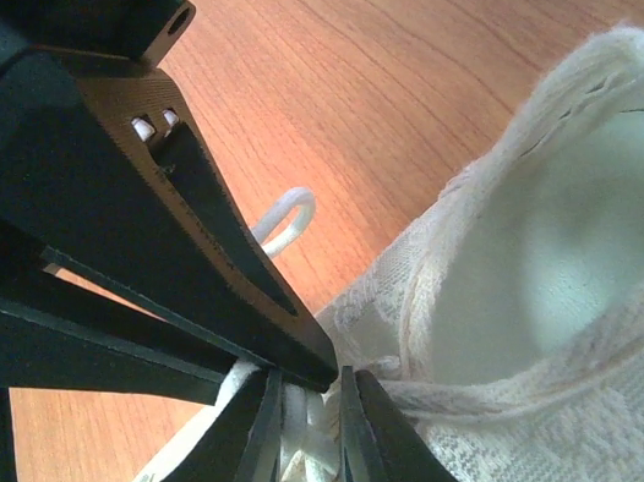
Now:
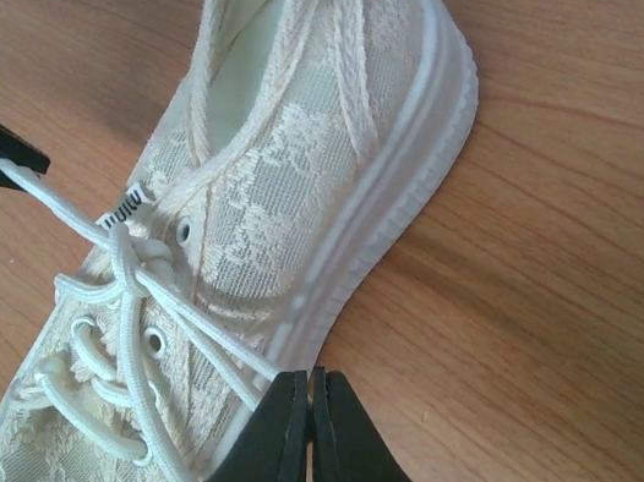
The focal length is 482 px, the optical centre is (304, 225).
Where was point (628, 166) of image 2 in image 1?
out of view
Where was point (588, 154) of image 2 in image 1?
out of view
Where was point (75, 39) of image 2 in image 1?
[301, 58]
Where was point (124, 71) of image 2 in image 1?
[348, 119]
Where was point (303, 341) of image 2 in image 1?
out of view
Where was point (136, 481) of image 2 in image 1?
out of view
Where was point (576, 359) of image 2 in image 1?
out of view
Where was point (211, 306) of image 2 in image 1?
out of view
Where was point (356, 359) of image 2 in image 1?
out of view
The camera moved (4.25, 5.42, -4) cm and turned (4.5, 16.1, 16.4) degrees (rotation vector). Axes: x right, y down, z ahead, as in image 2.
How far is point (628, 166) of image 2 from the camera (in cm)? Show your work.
Same point in image 1: out of view, so can't triangulate
Depth by eye ≈ 14.1 cm
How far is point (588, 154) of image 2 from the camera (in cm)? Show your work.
Same point in image 1: out of view, so can't triangulate
Depth by eye ≈ 14.6 cm
